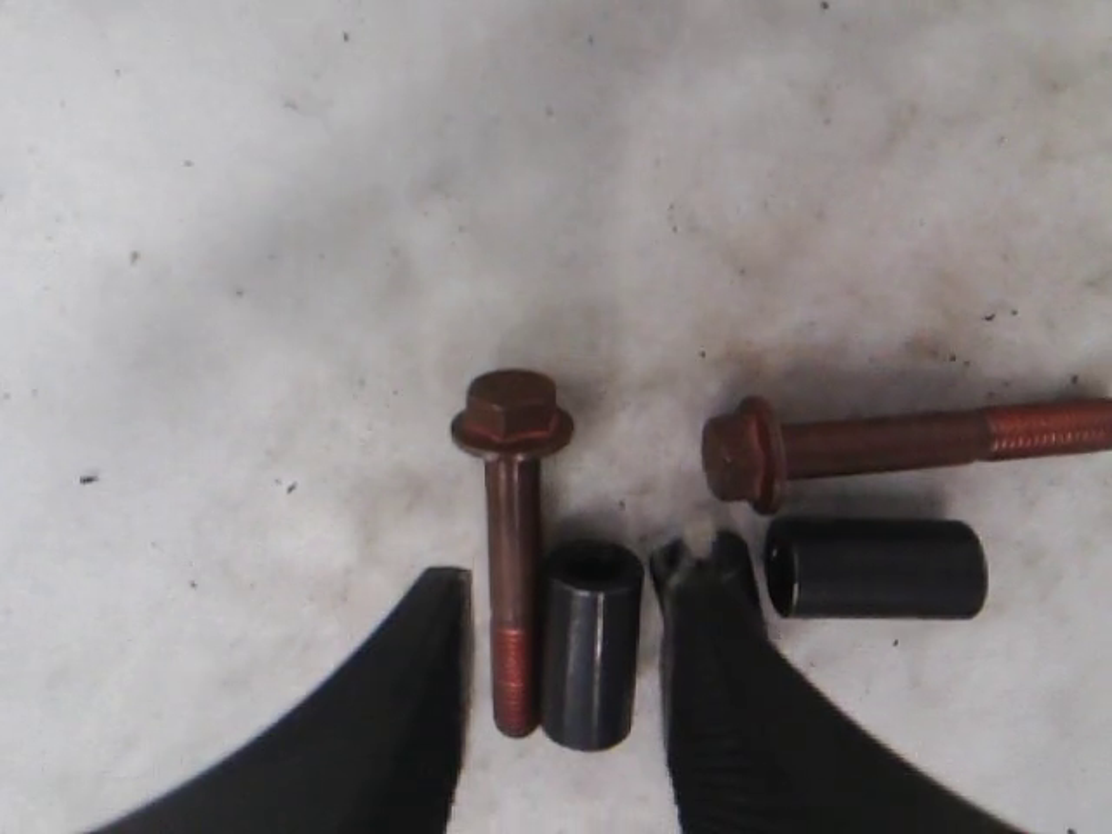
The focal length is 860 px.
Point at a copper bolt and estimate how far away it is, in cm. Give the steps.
Location: (508, 575)
Edges: (512, 370), (512, 735)
Size in the image = 735 − 370 = 365 px
True size ≈ 6.6 cm
Distance from the camera = focal length × true size ÷ size in the image = 860 × 6.6 ÷ 365 = 15.6 cm
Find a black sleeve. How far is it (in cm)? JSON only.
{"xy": [589, 645], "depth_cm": 14.4}
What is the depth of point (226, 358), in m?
0.146
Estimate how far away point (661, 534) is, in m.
0.160
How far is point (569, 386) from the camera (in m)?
0.150
